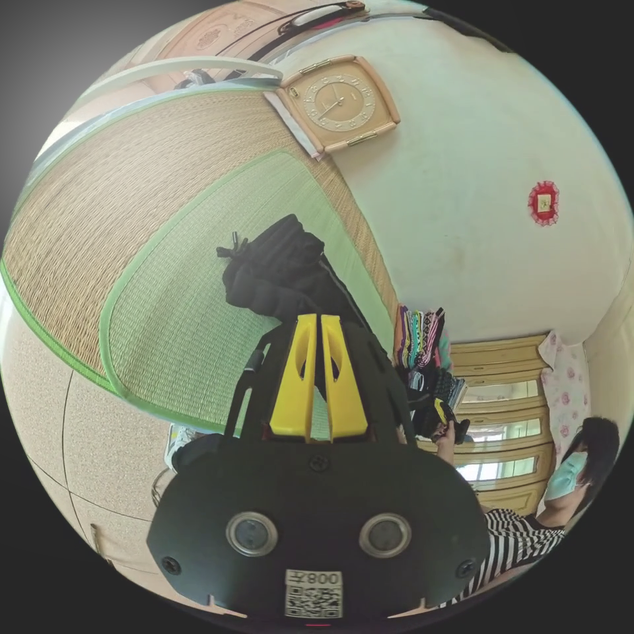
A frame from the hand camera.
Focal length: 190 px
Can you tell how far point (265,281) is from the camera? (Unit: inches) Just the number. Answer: 12.6
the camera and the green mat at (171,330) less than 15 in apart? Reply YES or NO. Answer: YES
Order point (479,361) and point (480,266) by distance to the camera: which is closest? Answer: point (480,266)
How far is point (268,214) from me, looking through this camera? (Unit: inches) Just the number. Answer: 14.6
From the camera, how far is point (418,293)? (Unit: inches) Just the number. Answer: 49.2
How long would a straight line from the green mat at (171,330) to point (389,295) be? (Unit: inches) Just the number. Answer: 47.1
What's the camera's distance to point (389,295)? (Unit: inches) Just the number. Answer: 46.5
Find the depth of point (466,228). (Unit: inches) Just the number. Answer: 28.4
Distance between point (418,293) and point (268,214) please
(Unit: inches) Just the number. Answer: 48.1
